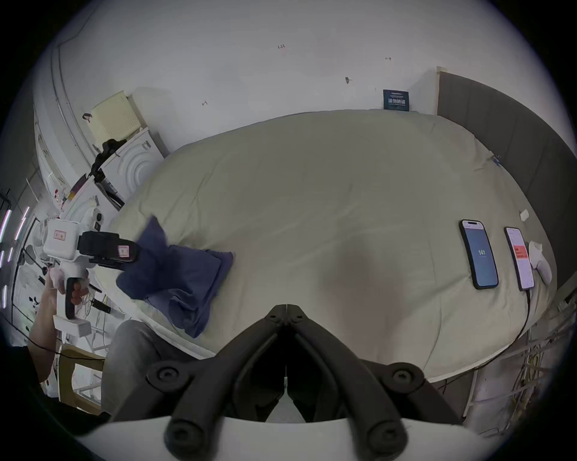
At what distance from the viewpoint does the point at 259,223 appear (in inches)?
14.03

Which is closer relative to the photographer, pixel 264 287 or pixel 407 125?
pixel 264 287

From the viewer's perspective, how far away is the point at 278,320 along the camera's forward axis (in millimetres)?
86

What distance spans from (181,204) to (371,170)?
0.58 metres

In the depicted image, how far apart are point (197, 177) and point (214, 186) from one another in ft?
0.54

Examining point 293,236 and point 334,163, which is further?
point 334,163

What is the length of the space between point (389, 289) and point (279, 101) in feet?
3.80

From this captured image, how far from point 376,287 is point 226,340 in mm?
251

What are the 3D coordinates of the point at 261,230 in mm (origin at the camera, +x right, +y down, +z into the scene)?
(-56, -2, 346)

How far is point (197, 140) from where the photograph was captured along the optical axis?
46.43 inches

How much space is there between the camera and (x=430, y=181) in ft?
1.04

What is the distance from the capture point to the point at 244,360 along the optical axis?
0.05 m

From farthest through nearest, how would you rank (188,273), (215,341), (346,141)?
(346,141) > (188,273) > (215,341)

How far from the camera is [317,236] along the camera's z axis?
0.30 meters

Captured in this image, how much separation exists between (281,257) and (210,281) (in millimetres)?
135

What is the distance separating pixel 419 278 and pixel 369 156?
359 millimetres

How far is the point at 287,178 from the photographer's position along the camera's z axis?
436 mm

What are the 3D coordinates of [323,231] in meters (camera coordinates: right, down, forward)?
(0.064, 0.001, 0.309)

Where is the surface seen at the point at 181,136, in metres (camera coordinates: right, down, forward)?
(-0.933, -0.824, 1.152)

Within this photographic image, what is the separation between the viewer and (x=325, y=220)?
0.32 m

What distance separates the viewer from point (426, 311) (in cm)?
18.1

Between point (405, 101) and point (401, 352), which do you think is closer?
point (401, 352)

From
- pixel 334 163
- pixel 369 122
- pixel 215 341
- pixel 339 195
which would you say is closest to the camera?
pixel 215 341
